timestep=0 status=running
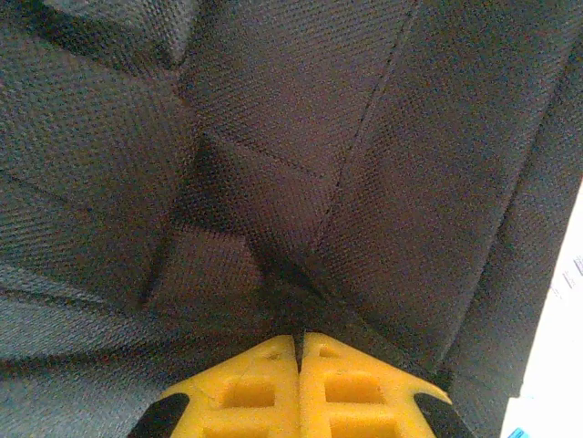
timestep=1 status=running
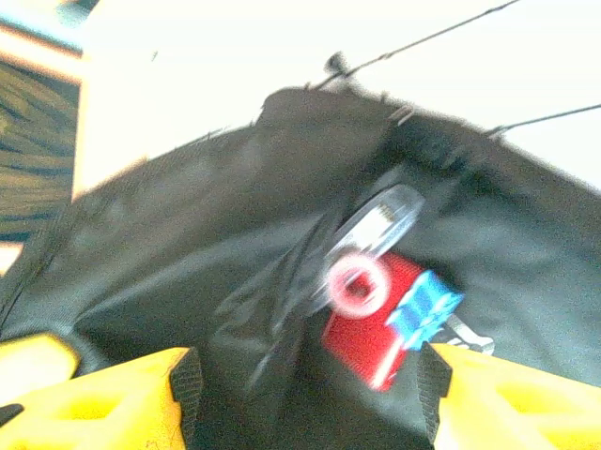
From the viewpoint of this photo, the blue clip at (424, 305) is 27.8 centimetres away.
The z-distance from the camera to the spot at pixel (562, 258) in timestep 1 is 25.3 centimetres.
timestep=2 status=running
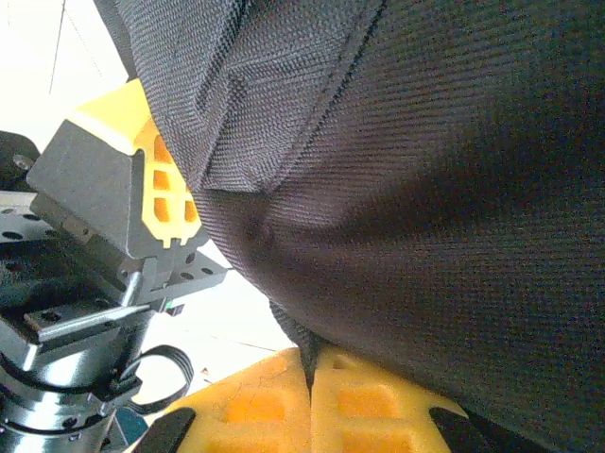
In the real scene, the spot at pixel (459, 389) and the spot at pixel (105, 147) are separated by 13.0 centimetres, point to point.
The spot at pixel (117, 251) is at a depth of 14.4 centimetres.
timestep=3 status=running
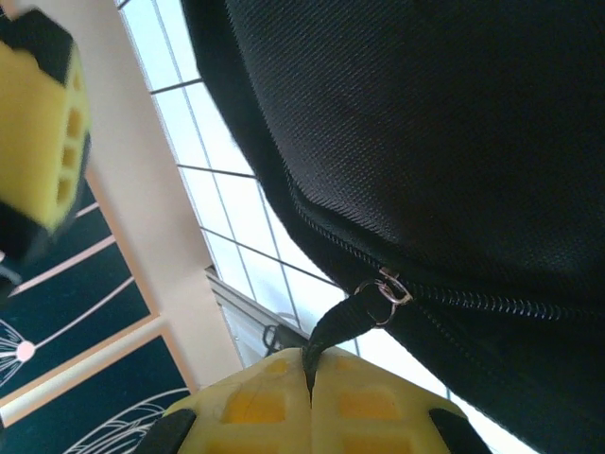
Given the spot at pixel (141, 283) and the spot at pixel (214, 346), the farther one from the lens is the spot at pixel (214, 346).
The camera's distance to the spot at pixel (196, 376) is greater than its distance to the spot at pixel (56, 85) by 57.8 centimetres.
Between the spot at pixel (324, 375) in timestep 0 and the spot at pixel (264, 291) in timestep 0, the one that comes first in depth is the spot at pixel (324, 375) in timestep 0.
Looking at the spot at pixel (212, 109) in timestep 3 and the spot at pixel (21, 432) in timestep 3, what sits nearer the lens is the spot at pixel (212, 109) in timestep 3.
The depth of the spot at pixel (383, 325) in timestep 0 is 10.2 centimetres.
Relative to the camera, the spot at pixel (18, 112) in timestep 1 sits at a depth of 60.5 centimetres.
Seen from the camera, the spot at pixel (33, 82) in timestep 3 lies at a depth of 11.4 centimetres.
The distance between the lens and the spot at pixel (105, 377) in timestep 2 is 15.7 centimetres.
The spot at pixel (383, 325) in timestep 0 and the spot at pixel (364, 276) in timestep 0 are 1.6 centimetres apart.
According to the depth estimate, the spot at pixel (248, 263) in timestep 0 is 8.6 centimetres from the camera.
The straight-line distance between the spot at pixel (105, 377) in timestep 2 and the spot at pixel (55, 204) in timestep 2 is 7.5 centimetres.
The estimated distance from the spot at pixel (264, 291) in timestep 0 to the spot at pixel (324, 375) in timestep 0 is 2.9 centimetres.
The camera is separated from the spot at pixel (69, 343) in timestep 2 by 12.2 centimetres.
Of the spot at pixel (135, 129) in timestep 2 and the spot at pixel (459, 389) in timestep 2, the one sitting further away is the spot at pixel (135, 129) in timestep 2.
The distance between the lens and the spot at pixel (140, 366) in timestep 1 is 7.9 centimetres.
